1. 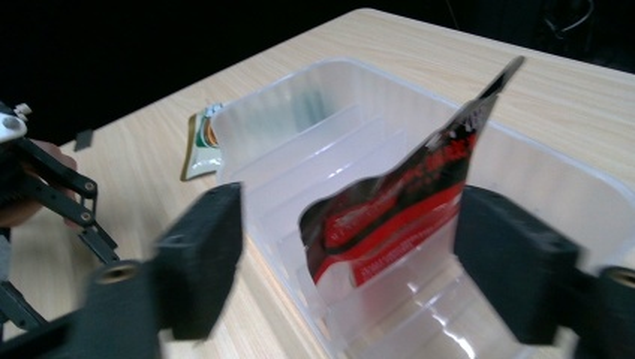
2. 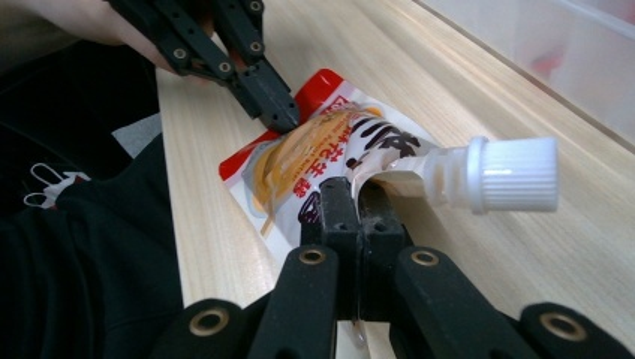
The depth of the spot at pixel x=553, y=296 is 10.9 centimeters.
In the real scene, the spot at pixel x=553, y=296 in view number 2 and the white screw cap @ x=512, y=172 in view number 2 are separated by 5.4 centimeters, point to point.
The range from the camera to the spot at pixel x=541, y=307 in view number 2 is 5.6 centimeters.
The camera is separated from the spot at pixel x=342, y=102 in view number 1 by 30.1 centimeters.
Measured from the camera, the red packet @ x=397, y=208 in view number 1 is 15.1 centimeters away.
